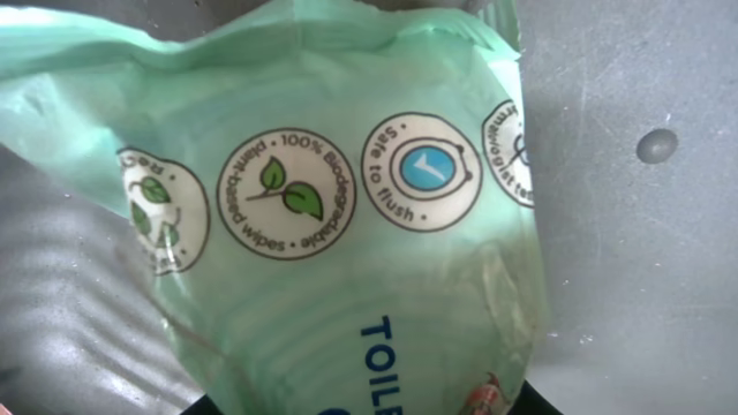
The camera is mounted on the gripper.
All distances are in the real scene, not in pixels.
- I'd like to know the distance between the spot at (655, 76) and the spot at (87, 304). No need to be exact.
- roughly 17 centimetres
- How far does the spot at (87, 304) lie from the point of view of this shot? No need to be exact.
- roughly 12 centimetres
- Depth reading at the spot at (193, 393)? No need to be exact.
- roughly 14 centimetres
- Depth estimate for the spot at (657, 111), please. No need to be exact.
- roughly 9 centimetres
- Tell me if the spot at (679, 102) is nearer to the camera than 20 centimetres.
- yes
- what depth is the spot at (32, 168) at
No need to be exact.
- roughly 9 centimetres
